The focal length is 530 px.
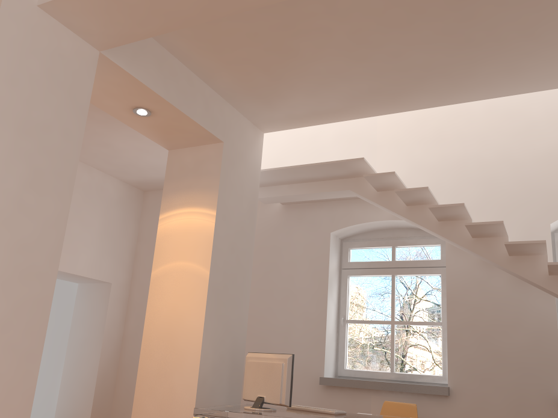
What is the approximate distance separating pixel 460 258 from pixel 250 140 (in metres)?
2.47

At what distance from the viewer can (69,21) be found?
3268 millimetres

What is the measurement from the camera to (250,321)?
637cm

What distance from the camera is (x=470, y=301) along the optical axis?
17.4 ft

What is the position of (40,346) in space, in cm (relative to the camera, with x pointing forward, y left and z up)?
(299, 134, -77)

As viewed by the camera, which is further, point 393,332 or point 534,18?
point 393,332

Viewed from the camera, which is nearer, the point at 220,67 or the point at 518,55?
the point at 518,55

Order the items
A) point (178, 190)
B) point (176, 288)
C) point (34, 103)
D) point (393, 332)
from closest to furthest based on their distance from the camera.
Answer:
point (34, 103) < point (176, 288) < point (178, 190) < point (393, 332)

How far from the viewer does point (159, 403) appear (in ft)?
14.3

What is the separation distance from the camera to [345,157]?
6432 mm

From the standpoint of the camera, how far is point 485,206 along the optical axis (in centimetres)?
551

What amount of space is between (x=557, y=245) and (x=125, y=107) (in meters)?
4.37

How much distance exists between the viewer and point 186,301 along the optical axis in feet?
14.8

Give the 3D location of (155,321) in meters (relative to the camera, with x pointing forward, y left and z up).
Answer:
(4.62, 1.07, -0.98)

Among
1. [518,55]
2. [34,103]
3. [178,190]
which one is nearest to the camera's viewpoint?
[34,103]

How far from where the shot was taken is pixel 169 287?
465cm

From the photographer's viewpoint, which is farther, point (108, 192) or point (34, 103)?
point (108, 192)

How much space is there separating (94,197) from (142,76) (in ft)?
11.2

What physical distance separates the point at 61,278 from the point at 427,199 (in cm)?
482

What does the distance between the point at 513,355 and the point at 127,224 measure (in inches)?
200

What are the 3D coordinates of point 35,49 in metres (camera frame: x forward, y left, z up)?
(3.11, 1.41, 0.93)

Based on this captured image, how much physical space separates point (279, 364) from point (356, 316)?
4.16 meters

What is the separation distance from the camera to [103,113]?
17.6 feet
